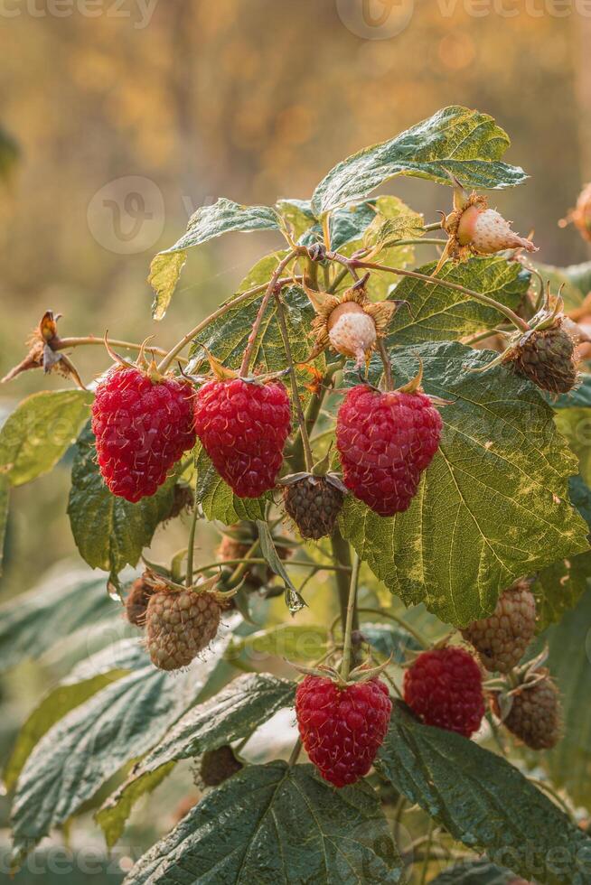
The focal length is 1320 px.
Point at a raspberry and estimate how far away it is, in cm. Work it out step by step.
Pixel: (141, 430)
Edge pixels: (130, 500), (146, 374)
Apparent size = sqrt((146 - 130)**2 + (500 - 374)**2) = 127 px
True size ~ 2.2 cm
Distance from the camera = focal length * true size / apparent size = 1320 * 2.2 / 127 = 22.9 cm
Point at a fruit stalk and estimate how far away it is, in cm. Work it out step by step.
Pixel: (295, 387)
Edge pixels: (278, 293), (309, 472)
Apparent size = sqrt((309 - 278)**2 + (472 - 293)**2) = 182 px
True size ~ 3.1 cm
Distance from the camera = focal length * true size / apparent size = 1320 * 3.1 / 182 = 22.5 cm
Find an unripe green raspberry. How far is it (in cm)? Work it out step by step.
Pixel: (505, 629)
Edge pixels: (485, 666), (529, 584)
Apparent size = sqrt((529 - 485)**2 + (666 - 584)**2) = 93 px
True size ~ 1.8 cm
Distance from the camera = focal length * true size / apparent size = 1320 * 1.8 / 93 = 25.5 cm
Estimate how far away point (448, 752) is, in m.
0.256
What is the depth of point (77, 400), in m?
0.282
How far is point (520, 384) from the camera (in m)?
0.231
